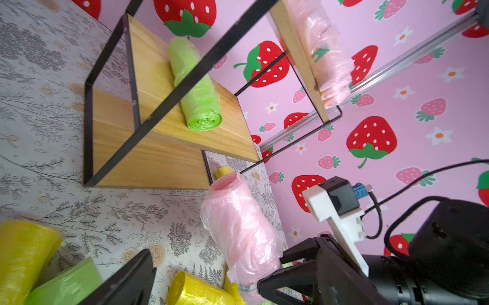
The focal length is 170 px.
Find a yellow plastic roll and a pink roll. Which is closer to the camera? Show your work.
Yellow plastic roll: pixel (191, 291), depth ≈ 28.1 cm
Pink roll: pixel (245, 236), depth ≈ 18.0 cm
Comparison: 18.0 < 28.1
Closer: pink roll
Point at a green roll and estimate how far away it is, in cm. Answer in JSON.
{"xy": [201, 108], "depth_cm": 23.6}
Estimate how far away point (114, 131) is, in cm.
33.4
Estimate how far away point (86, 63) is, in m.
0.363
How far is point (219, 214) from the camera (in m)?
0.179
